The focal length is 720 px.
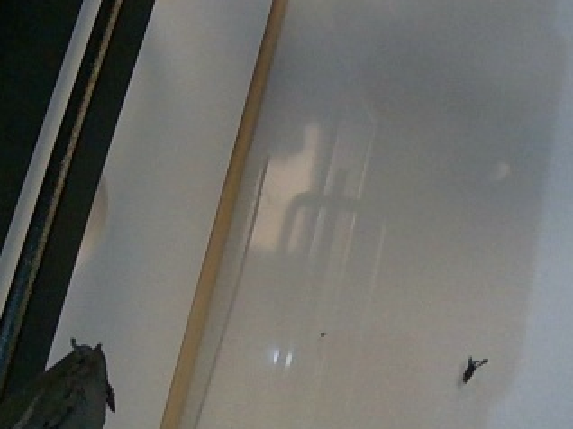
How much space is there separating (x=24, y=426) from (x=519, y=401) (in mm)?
244

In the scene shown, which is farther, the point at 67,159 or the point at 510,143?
the point at 510,143

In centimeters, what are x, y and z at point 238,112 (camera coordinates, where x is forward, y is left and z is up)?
(33.8, 2.2, 4.7)

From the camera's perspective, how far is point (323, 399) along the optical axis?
312mm

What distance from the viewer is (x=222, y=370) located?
1.084 ft

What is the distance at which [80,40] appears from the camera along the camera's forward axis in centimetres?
20.0

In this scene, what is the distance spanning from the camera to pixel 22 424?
83mm

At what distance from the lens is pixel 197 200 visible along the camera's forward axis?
316 mm

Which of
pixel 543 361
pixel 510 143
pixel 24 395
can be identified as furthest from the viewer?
pixel 510 143

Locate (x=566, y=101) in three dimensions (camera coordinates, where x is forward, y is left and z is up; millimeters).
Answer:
(316, -126, 51)

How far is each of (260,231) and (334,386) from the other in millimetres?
81

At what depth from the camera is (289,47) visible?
0.37 m

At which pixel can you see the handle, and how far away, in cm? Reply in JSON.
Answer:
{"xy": [81, 166], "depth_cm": 17.3}

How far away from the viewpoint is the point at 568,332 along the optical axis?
287 mm

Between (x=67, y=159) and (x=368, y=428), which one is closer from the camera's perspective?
(x=67, y=159)

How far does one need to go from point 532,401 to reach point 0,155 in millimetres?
218

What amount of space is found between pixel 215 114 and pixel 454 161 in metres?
0.11

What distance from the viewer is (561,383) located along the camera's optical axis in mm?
282
